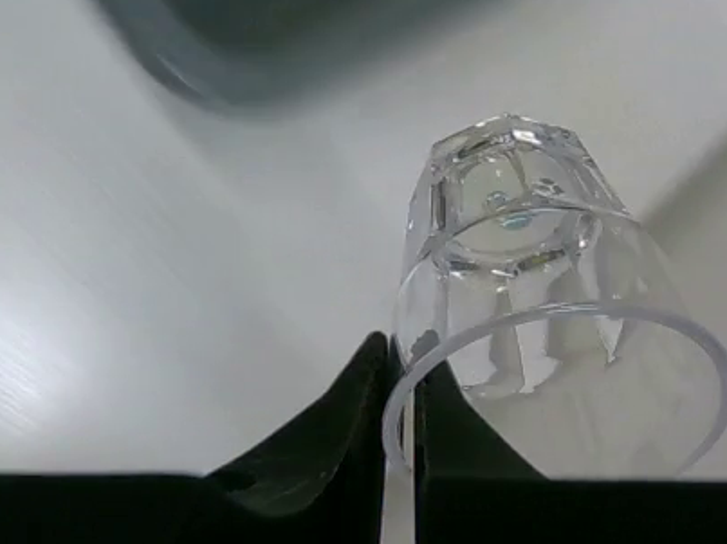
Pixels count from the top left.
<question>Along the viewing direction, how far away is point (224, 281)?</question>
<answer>The picture puts point (224, 281) at a depth of 43.7 cm.</answer>
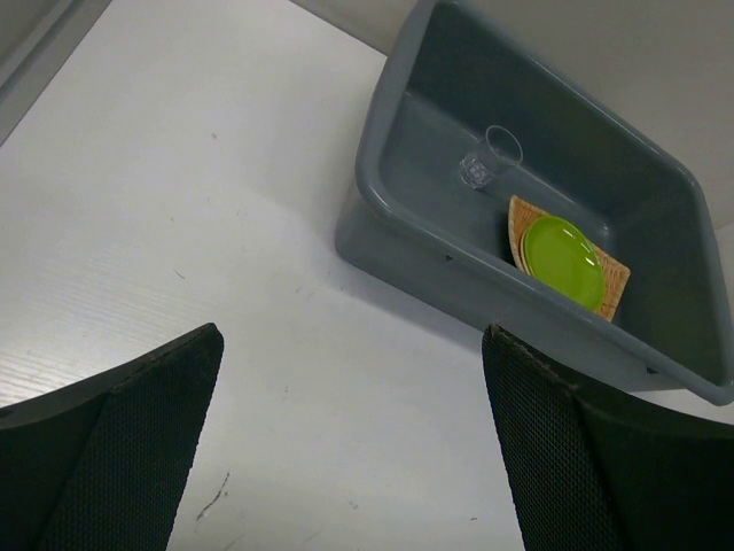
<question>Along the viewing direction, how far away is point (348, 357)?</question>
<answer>The picture puts point (348, 357) at a depth of 45.6 cm.</answer>
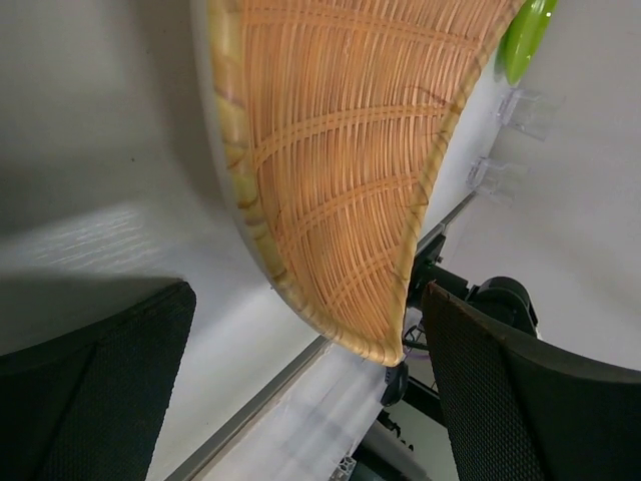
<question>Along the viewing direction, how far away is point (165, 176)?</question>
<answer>The picture puts point (165, 176) at a depth of 11.3 cm.</answer>
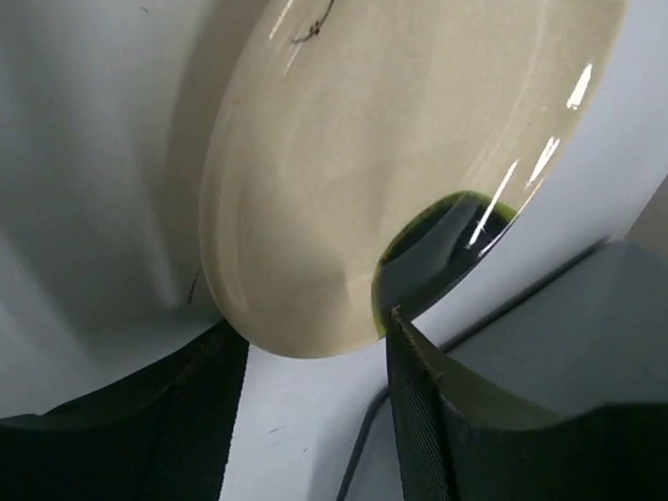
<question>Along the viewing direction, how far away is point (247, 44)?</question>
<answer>The picture puts point (247, 44) at a depth of 9.4 cm.</answer>
